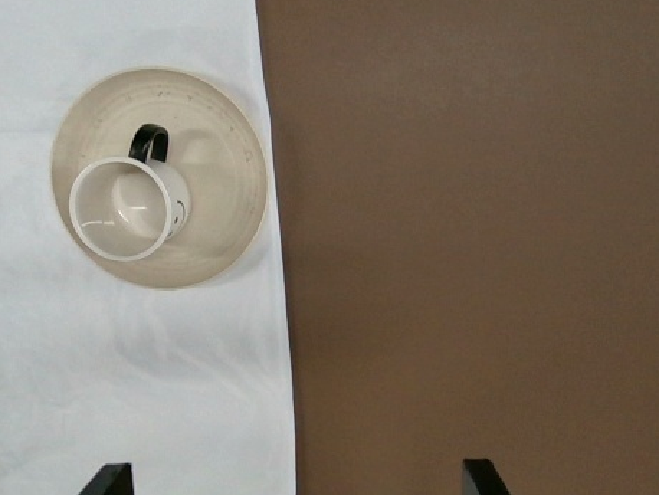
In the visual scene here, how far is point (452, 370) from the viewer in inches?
23.48

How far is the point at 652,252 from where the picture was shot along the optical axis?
56.9cm

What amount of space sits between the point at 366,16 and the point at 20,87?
34.9 cm

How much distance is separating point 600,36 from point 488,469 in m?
0.530

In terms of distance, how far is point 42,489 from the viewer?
2.045 ft

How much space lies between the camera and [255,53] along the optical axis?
21.67 inches

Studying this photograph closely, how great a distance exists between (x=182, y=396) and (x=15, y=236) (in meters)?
0.241

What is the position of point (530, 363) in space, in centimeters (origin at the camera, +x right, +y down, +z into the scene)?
(21.6, 12.5, 59.2)

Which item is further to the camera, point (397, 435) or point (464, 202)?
point (397, 435)

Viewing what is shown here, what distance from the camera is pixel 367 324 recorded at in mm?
592

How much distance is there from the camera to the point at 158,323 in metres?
0.588

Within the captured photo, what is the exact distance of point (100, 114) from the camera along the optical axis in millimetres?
553

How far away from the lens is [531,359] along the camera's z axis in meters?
0.591

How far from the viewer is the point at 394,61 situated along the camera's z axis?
1.811 ft

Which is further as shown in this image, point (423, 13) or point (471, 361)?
point (471, 361)

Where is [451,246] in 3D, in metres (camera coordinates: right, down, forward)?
(0.126, 0.000, 0.576)

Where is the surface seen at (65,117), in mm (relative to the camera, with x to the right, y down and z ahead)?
(-257, -127, 548)

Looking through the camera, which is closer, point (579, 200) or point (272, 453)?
point (579, 200)

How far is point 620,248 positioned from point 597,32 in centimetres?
21.5

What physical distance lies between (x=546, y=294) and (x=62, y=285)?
50.9 cm

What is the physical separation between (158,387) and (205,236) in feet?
0.577
